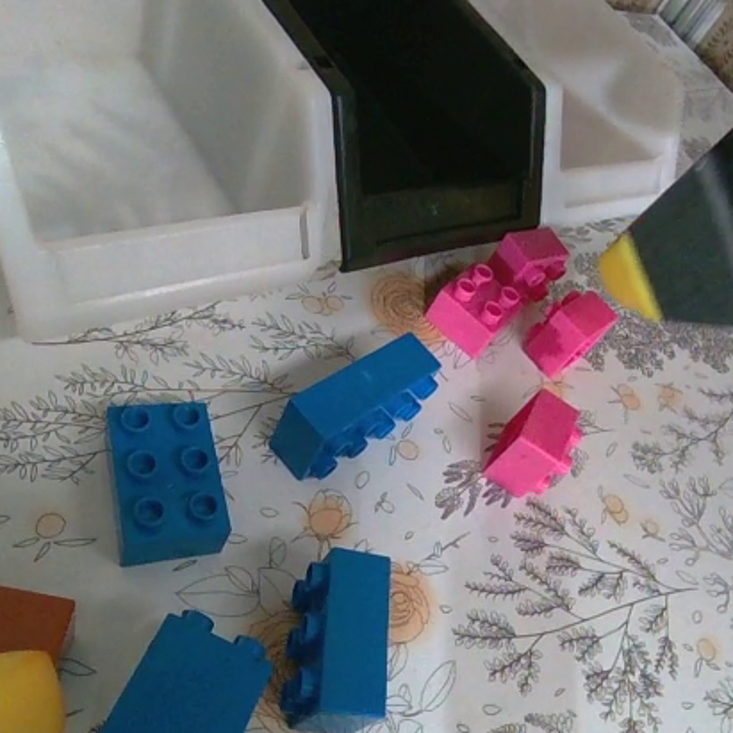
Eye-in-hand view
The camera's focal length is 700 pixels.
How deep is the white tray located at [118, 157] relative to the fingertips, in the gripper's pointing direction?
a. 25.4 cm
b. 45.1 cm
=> a
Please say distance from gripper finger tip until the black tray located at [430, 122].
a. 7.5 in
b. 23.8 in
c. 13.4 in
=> c
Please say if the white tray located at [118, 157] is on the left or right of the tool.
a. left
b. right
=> a
